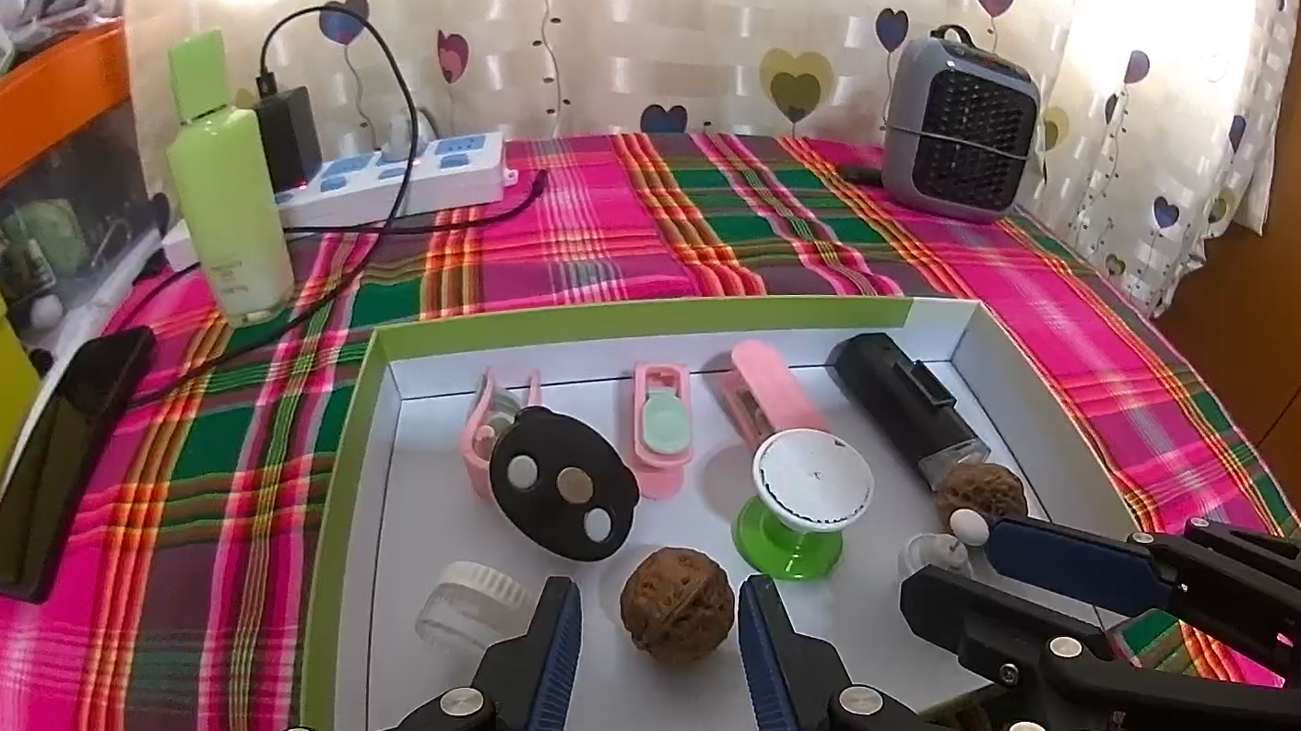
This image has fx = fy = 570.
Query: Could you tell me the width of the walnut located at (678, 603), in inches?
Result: 1.1 inches
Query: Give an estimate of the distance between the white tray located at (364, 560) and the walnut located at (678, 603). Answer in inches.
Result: 3.5 inches
